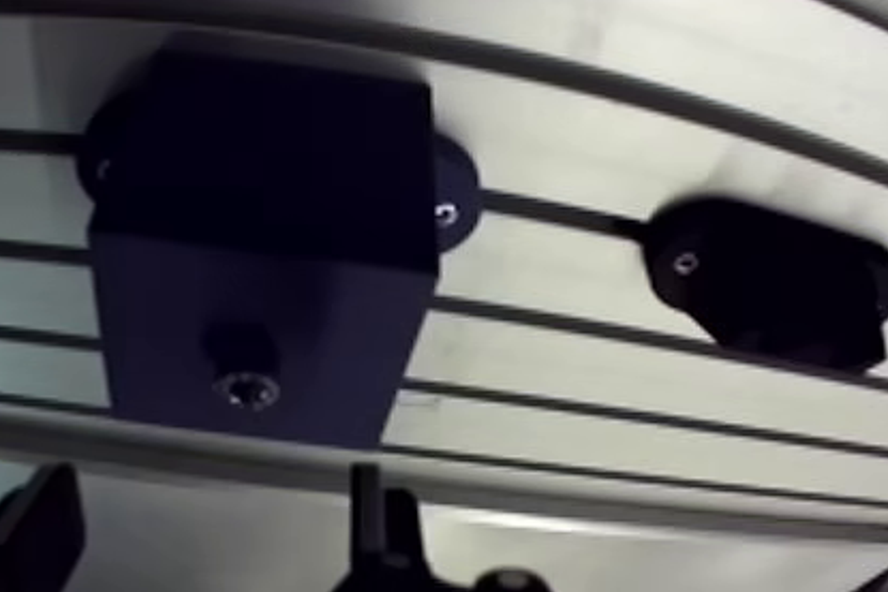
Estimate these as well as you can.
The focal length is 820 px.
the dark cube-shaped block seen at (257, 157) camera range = 18 cm
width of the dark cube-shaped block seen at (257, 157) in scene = 7 cm
